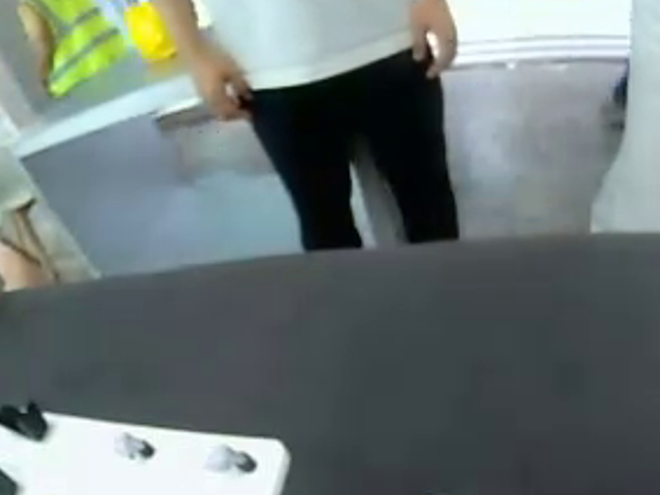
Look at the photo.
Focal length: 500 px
Tell me which of the spot at pixel (52, 477) and the spot at pixel (152, 173) sits nearer to the lens.
Answer: spot at pixel (52, 477)
What distance is the spot at pixel (211, 437) from the camera at (cm)? Leave out the unit.
Answer: 30.2
the depth at the spot at pixel (253, 15) (cm)? Leave out the unit.
Answer: 72.1
Relative to the camera, is the spot at pixel (430, 307) nearer than the spot at pixel (38, 295)? Reply YES or NO.
Answer: YES
Work out how far the spot at pixel (38, 295) is from the spot at pixel (52, 477). Use cm. Leave out the unit.
Answer: 29.5
